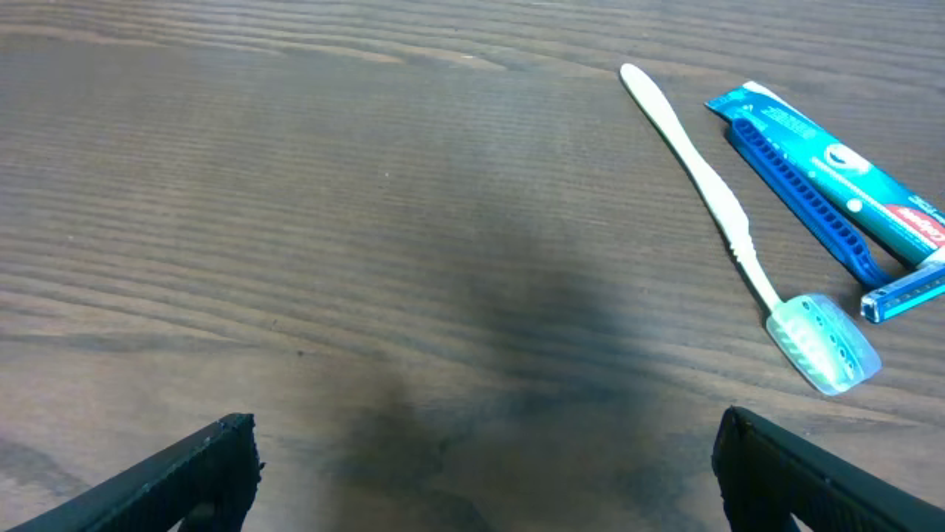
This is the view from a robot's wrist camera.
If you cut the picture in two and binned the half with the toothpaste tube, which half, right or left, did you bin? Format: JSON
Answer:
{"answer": "right"}
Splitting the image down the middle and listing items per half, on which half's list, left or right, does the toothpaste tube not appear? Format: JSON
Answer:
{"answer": "left"}
